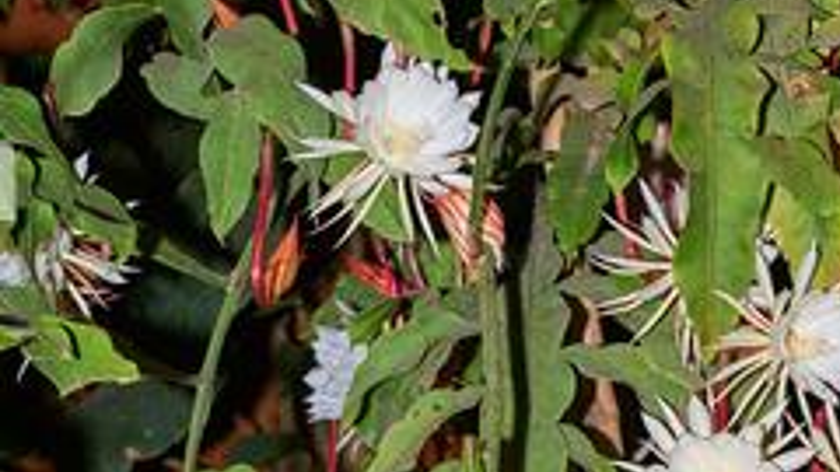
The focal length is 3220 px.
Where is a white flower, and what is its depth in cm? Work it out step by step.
Pixel: (397, 141)
Opposite edges: (327, 215), (449, 78)
Apparent size = √((449 - 327)² + (215 - 78)²) = 183 px
Physical size ≈ 16.2 cm
Depth = focal length · physical size / apparent size = 3220 · 16.2 / 183 = 285.0 cm
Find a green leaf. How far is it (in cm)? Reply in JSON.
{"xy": [715, 155], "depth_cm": 269.1}
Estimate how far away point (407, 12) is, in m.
2.712
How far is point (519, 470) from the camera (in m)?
2.842
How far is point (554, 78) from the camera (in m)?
2.970
